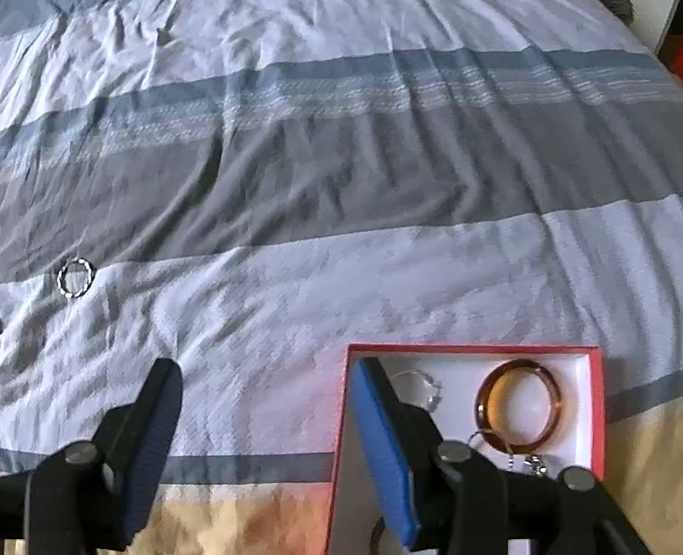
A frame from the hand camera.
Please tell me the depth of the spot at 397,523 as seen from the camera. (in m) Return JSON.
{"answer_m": 0.075}
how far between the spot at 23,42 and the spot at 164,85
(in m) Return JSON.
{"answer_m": 0.434}
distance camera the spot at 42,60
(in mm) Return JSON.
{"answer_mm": 546}
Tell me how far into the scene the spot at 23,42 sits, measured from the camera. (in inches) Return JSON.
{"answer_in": 23.3}
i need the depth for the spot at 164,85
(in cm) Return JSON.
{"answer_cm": 49.7}
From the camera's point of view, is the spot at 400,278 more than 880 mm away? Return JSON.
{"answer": false}
